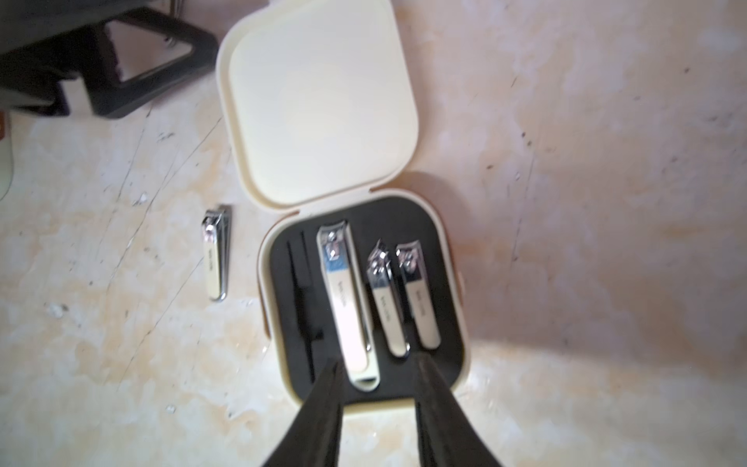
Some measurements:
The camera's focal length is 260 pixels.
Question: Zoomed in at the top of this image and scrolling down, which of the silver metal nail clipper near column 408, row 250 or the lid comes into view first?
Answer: The lid.

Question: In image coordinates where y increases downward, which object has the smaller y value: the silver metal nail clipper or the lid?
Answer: The lid.

